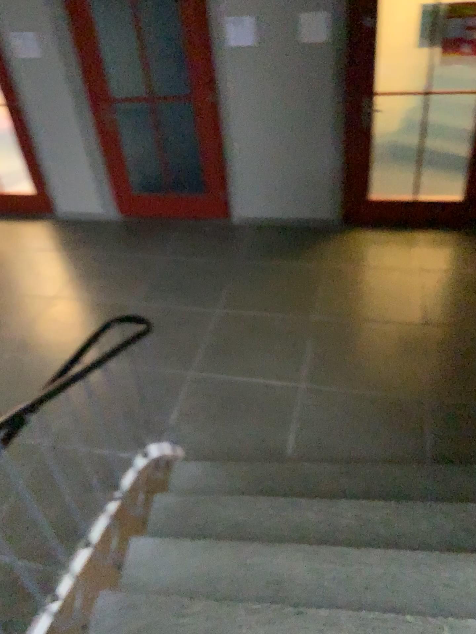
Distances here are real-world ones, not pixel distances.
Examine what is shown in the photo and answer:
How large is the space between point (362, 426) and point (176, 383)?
119 cm

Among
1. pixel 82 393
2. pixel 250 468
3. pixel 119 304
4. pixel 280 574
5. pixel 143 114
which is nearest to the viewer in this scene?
pixel 280 574

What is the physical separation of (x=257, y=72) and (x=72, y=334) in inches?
97.3

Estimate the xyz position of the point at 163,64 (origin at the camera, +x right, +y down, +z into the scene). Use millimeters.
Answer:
(-600, -2015, 4379)

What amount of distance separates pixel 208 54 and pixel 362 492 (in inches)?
136

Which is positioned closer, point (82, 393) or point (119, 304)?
point (82, 393)

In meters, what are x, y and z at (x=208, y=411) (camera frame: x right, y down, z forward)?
(-0.17, 0.61, 3.24)

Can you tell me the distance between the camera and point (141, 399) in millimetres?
3361

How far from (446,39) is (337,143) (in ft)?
3.46

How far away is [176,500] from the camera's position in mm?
2422

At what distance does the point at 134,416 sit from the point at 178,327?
87 centimetres

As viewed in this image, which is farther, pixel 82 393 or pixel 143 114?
pixel 143 114

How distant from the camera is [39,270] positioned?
4742 mm

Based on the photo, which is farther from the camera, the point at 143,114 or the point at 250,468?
the point at 143,114

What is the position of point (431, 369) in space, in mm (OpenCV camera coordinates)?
(1208, 366, 3322)

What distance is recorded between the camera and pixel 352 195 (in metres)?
4.65

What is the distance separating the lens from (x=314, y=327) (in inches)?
148

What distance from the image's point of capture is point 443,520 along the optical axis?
2.22 m

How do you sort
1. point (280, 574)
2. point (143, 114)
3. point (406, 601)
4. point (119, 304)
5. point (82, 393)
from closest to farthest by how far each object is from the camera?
point (406, 601), point (280, 574), point (82, 393), point (119, 304), point (143, 114)

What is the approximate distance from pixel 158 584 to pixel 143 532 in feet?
1.23

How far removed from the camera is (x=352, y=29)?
3908 mm

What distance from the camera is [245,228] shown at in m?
4.93

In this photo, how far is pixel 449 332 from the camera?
358 centimetres
